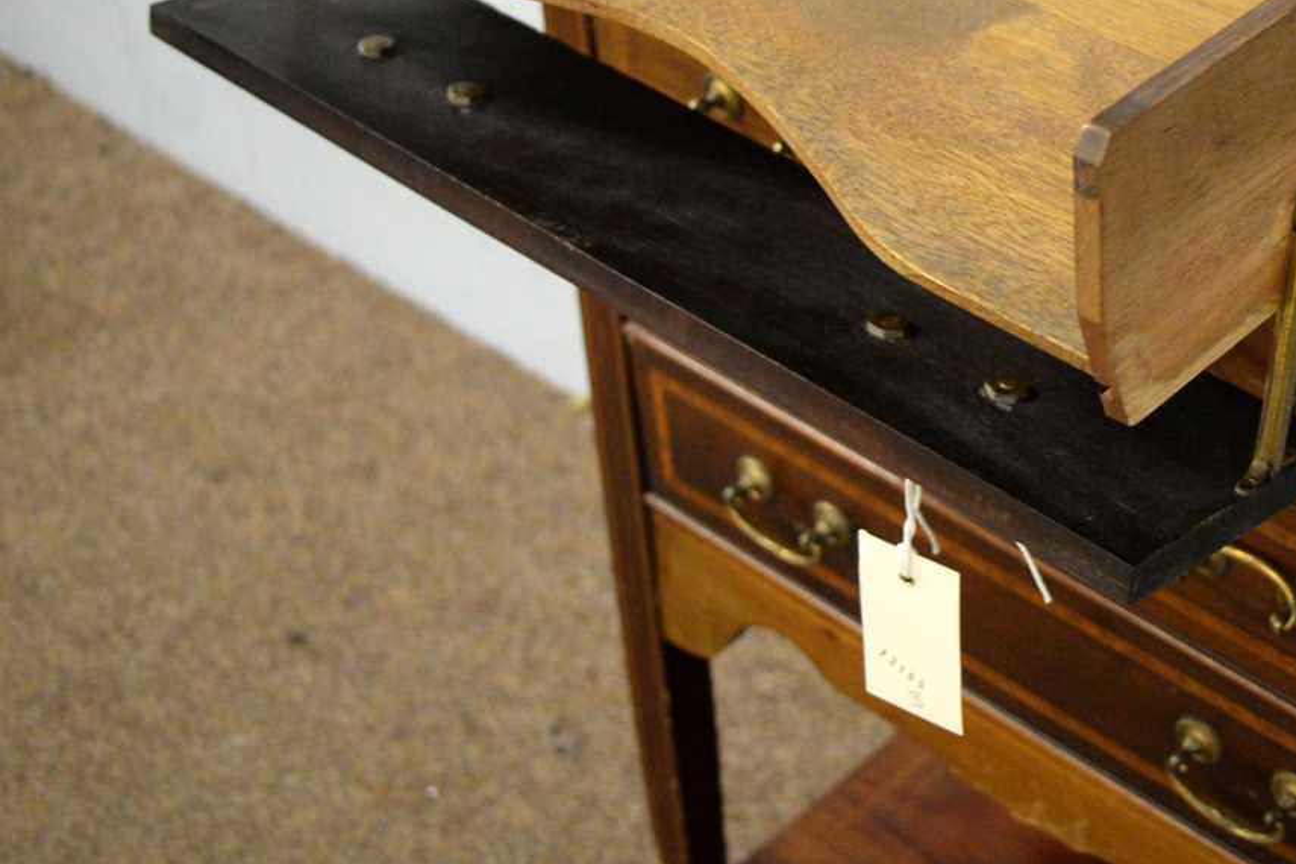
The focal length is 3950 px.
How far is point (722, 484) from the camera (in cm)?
184.4
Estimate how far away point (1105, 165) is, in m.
1.220
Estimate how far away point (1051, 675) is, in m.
1.737
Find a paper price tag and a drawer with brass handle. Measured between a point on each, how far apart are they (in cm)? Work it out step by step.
Paper price tag: at (913, 632), depth ≈ 166.1 cm
Drawer with brass handle: at (1227, 604), depth ≈ 163.8 cm
Offset across the image ≈ 13.2 cm
Depth offset = 166.1 - 163.8 = 2.3 cm
Distance = √(offset across the image² + depth offset²) = √(13.2² + 2.3²) = 13.4 cm
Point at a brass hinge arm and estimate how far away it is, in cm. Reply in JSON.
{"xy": [1287, 344], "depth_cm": 133.9}
